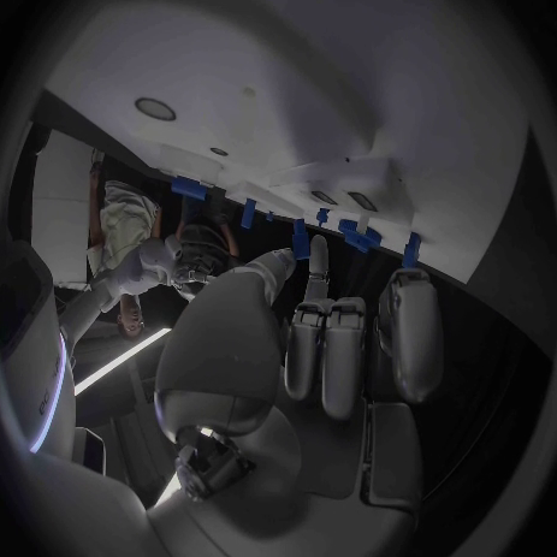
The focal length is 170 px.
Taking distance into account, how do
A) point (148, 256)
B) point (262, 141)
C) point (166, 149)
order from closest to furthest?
point (262, 141) < point (166, 149) < point (148, 256)

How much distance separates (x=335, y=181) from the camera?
0.082 metres

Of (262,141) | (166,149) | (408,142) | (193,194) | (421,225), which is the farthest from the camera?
(193,194)

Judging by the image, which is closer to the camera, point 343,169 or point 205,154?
point 343,169

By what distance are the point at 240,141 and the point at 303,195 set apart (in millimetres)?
77

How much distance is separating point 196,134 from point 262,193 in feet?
0.469

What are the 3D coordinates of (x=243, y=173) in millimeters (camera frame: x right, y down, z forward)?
(-40, -95, 169)

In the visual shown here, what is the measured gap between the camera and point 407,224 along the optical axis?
82 millimetres

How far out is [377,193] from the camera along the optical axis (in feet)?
0.228

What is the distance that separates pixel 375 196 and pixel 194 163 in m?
0.166

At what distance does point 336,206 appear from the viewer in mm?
130

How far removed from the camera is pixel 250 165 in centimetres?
10.7

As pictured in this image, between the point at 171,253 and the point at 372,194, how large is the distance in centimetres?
43.9

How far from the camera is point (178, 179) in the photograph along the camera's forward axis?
0.695 ft

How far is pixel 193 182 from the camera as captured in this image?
0.732 ft

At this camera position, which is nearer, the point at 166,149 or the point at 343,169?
the point at 343,169

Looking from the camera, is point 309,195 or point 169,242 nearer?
point 309,195

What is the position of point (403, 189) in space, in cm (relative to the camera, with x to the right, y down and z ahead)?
(6.6, -3.8, 6.7)

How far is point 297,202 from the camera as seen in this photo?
0.216 meters

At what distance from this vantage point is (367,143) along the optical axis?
0.044 metres

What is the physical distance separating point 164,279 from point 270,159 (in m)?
0.423

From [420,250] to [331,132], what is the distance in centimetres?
17.2

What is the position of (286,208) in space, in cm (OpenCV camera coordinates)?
(1.3, -8.4, 23.8)
